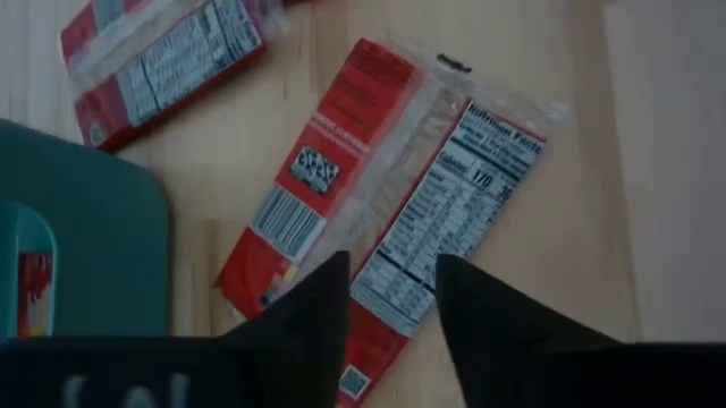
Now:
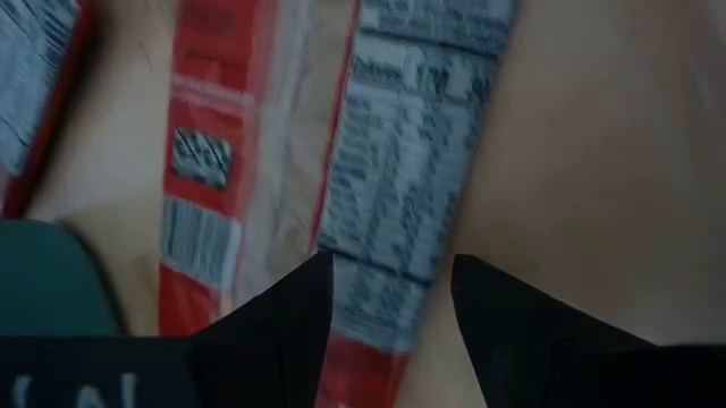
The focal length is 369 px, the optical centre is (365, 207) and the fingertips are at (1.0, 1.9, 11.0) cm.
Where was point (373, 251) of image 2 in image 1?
[412, 264]
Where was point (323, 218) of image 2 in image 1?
[387, 235]
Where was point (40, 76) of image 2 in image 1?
[203, 71]
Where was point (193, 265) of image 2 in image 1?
[277, 239]
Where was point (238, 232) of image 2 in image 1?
[322, 227]
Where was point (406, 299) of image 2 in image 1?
[422, 301]
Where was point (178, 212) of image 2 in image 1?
[280, 199]
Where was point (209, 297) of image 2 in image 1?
[280, 264]
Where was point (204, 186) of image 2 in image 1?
[308, 188]
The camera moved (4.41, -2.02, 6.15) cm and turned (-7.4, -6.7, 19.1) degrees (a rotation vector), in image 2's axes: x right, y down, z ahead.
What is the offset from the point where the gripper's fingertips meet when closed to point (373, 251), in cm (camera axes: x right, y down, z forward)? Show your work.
Match in image 1: (412, 264)
Lens distortion: small
Corrected for the turn = (412, 264) rotated by (7.4, 6.7, -19.1) degrees = (464, 192)
Disparity in x = 464 - 373 = 91 px
Pixels from centre = 464 - 365 = 99 px
Depth = (focal length * move right - pixels from centre * move ahead) / disparity = (369 * 4.41 - 99 * 6.15) / 91 = (1627.29 - 608.85) / 91 = 1018.44 / 91 = 11.2 cm
Right of the camera = (x - centre x) * depth / focal length = (373 - 365) * 11.2 / 369 = 0.2 cm
Down from the camera = (y - centre y) * depth / focal length = (251 - 207) * 11.2 / 369 = 1.3 cm
From the fingertips = (right, down, depth) - fingertips = (0.2, 1.3, 11.2) - (1.0, 1.9, 11.0) = (-0.8, -0.6, 0.2) cm
Between the fingers? yes
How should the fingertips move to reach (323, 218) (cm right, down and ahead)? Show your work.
Match in image 1: (387, 235)
Lens distortion: small
Corrected for the turn = (387, 235) rotated by (7.4, 6.7, -19.1) degrees = (430, 172)
Disparity in x = 430 - 323 = 107 px
Pixels from centre = 430 - 365 = 65 px
Depth = (focal length * move right - pixels from centre * move ahead) / disparity = (369 * 4.41 - 65 * 6.15) / 107 = (1627.29 - 399.75) / 107 = 1227.54 / 107 = 11.5 cm
Right of the camera = (x - centre x) * depth / focal length = (323 - 365) * 11.5 / 369 = -1.3 cm
Down from the camera = (y - centre y) * depth / focal length = (218 - 207) * 11.5 / 369 = 0.3 cm
From the fingertips = (right, down, depth) - fingertips = (-1.3, 0.3, 11.5) - (1.0, 1.9, 11.0) = (-2.3, -1.6, 0.5) cm
Between the fingers? maybe
